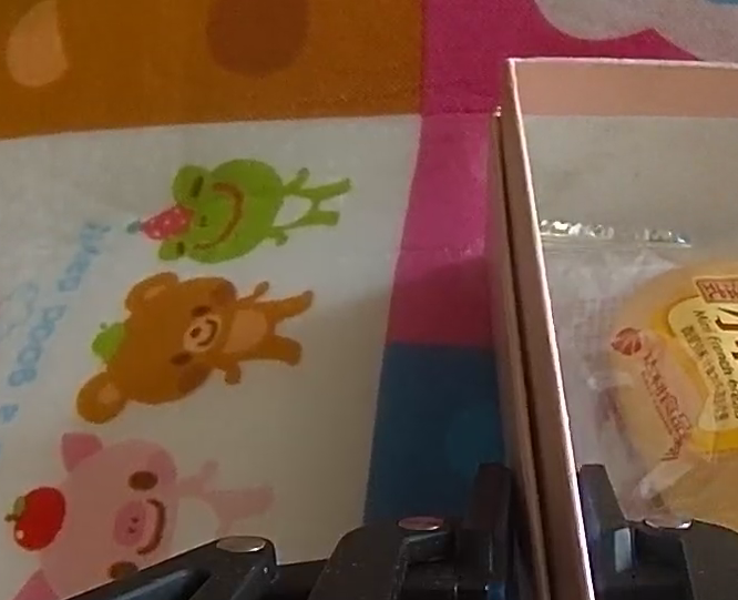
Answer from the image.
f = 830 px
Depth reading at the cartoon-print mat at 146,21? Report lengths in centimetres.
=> It's 27.9 cm away.
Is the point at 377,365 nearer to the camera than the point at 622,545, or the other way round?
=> It's the point at 622,545.
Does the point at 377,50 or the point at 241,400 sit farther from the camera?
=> It's the point at 377,50.
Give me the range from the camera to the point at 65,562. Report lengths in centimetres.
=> Its depth is about 19.0 cm.
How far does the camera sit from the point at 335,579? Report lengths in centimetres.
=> Approximately 8.7 cm.
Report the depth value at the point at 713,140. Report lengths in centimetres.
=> 17.9 cm from the camera.
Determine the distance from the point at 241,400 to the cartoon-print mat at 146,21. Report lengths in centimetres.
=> Approximately 15.0 cm.
